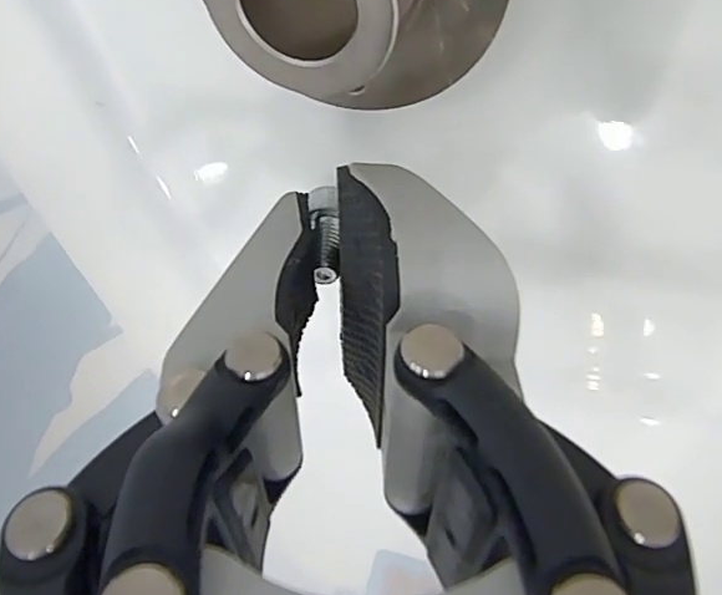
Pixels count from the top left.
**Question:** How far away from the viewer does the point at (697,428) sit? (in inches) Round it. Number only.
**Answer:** 7

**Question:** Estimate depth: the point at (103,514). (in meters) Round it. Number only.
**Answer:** 0.08

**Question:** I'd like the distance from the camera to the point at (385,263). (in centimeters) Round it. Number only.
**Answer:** 11

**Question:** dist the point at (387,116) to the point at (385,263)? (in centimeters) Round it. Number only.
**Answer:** 3

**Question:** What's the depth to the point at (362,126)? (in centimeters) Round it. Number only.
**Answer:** 12

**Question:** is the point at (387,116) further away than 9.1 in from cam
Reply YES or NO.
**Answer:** NO

